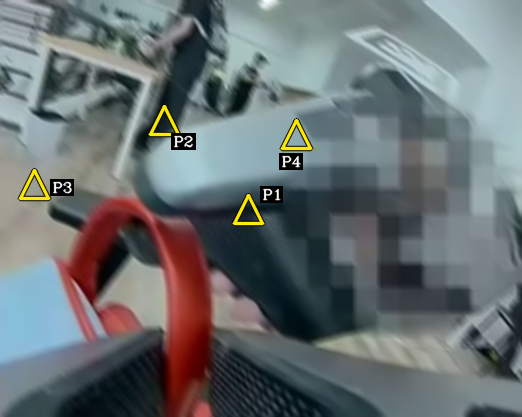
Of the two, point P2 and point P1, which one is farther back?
point P2

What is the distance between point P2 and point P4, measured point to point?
around 7.8 ft

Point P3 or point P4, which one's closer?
point P4

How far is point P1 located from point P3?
around 5.6 ft

